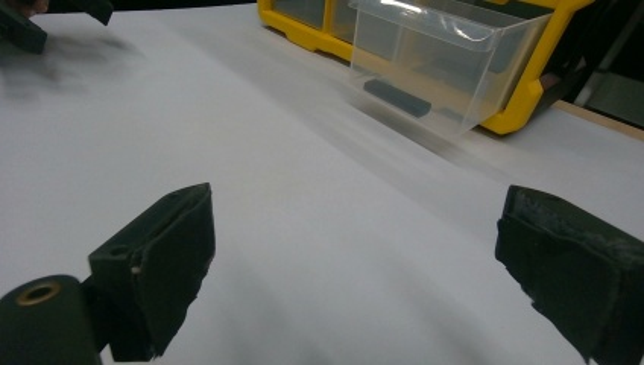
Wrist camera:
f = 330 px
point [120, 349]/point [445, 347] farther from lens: Point [445, 347]
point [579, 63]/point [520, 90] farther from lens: Point [579, 63]
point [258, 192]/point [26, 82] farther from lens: Point [26, 82]
